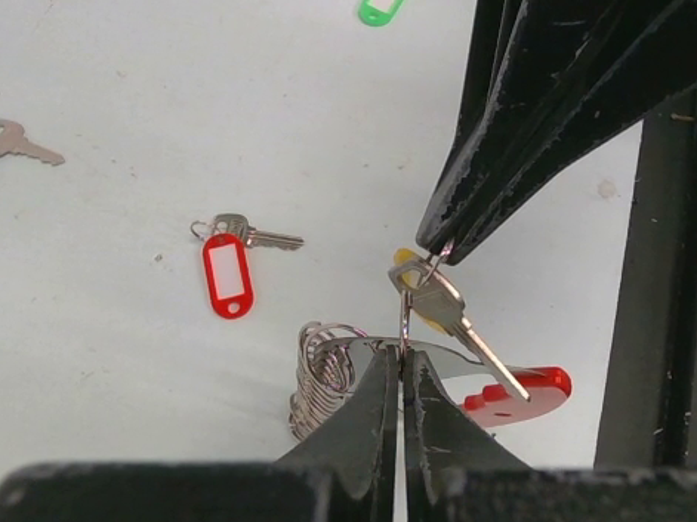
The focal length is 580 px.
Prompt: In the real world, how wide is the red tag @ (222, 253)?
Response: 2.1 cm

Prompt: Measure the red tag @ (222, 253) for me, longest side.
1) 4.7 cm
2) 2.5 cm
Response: 1

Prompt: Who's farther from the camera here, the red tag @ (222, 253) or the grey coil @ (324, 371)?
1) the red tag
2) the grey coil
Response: 1

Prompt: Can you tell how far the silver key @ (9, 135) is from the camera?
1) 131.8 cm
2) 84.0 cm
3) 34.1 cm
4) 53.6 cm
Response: 3

